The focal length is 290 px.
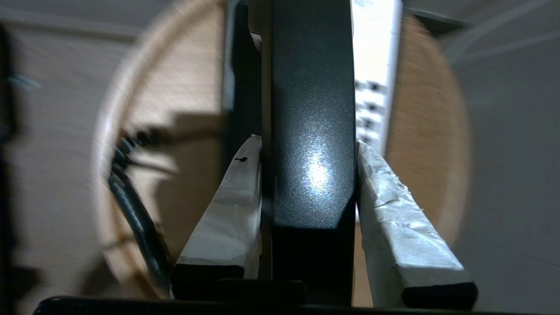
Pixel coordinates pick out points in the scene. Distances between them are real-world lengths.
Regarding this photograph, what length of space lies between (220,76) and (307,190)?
189 millimetres

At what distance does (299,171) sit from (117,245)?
21.3cm

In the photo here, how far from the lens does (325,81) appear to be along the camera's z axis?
0.09 m

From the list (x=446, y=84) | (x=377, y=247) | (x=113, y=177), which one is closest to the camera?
(x=377, y=247)

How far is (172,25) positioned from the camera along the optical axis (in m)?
0.23

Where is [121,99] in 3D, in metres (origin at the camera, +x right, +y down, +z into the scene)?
(-0.127, -0.049, 0.221)

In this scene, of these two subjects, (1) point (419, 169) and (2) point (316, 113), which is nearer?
(2) point (316, 113)

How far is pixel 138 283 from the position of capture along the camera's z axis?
237 mm

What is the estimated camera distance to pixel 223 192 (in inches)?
3.17

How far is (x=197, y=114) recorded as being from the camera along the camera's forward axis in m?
0.25

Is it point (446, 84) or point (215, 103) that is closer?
point (215, 103)

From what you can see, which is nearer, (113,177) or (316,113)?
(316,113)

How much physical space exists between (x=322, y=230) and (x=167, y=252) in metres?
0.20

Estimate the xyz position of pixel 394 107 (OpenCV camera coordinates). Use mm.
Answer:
(133, -64, 339)

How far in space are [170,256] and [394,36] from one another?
278mm

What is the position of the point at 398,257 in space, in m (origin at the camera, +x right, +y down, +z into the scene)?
(0.026, 0.022, 0.064)

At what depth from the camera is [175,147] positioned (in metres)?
0.24

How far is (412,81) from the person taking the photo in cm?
34.3

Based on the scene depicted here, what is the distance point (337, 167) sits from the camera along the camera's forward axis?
92 millimetres

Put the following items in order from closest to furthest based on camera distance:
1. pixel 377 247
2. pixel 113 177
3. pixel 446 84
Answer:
pixel 377 247, pixel 113 177, pixel 446 84

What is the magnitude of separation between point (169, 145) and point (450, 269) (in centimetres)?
22.9

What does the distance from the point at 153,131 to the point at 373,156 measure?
19.8 cm

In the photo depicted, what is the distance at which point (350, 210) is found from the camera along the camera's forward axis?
0.305 feet
